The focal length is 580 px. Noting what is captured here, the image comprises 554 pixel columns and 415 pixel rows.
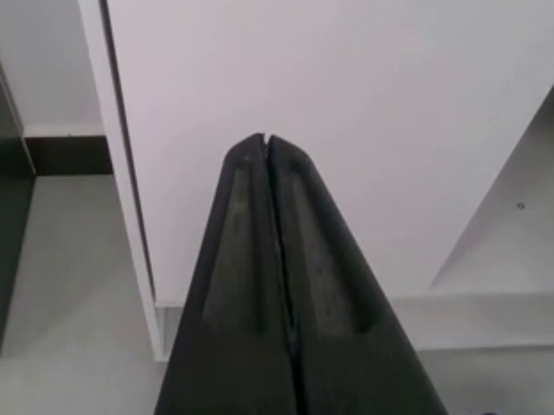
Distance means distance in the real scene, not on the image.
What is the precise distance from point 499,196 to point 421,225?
159mm

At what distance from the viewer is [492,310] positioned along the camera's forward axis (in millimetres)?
521

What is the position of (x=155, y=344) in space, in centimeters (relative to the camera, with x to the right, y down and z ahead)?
(-9.5, 10.7, 45.2)

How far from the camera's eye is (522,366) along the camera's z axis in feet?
1.717

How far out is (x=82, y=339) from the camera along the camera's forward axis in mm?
484

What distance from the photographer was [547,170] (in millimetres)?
496

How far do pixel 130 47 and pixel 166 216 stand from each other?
0.118 m

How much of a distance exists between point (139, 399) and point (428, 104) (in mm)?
333

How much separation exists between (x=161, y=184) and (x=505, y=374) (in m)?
0.367

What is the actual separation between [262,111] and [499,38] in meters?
0.102

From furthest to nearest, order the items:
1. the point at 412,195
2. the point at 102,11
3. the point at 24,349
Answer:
the point at 24,349 > the point at 412,195 > the point at 102,11

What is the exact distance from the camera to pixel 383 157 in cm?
29.8

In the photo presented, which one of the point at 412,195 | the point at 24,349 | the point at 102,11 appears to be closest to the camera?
the point at 102,11

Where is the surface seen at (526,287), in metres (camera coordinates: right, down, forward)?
(0.178, 0.057, 0.440)

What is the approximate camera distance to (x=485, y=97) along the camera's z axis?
271mm

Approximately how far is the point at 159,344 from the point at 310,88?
0.276 metres

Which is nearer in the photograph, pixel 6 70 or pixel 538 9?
pixel 538 9

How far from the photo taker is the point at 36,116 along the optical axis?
518 millimetres

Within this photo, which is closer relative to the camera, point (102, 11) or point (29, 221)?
point (102, 11)

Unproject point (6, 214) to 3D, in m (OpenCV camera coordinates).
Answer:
(-0.237, 0.007, 0.488)

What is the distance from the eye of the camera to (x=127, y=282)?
0.519 meters

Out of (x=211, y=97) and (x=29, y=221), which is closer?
(x=211, y=97)

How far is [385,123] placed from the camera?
10.97 inches
